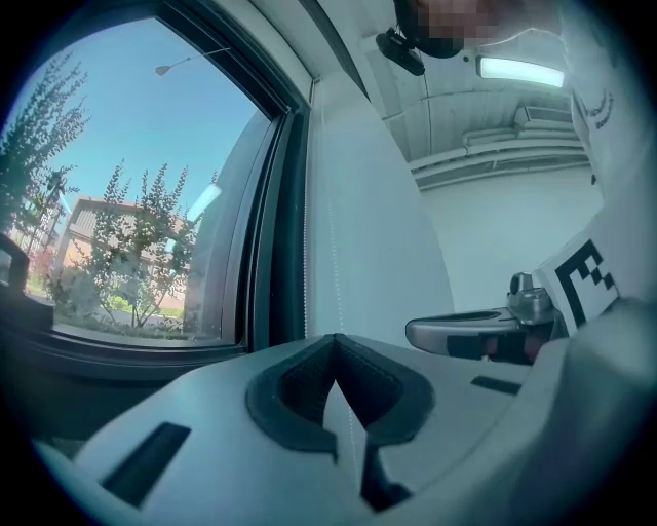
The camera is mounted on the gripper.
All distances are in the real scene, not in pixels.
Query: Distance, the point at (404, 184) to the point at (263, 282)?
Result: Around 11.5 inches.
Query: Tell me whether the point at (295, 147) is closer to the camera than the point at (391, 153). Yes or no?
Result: No.
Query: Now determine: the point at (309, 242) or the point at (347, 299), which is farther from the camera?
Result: The point at (309, 242).
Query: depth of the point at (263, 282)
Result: Around 9.4 inches.
